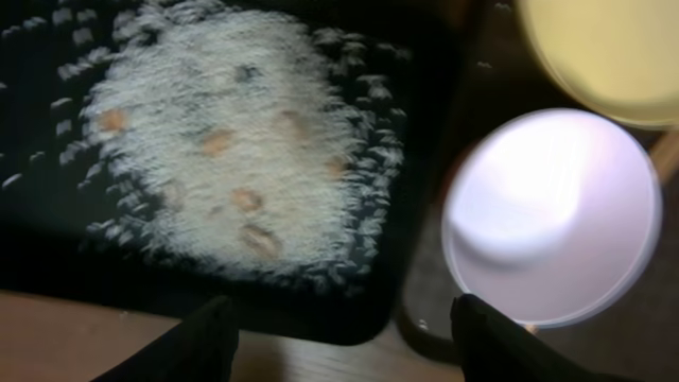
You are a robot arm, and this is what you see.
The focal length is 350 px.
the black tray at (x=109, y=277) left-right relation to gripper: left
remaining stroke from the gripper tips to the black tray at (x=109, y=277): 8.9 centimetres
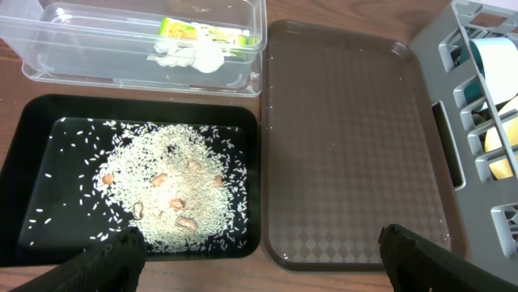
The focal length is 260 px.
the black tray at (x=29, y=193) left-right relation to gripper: left
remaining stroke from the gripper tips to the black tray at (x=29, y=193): 16.8 centimetres
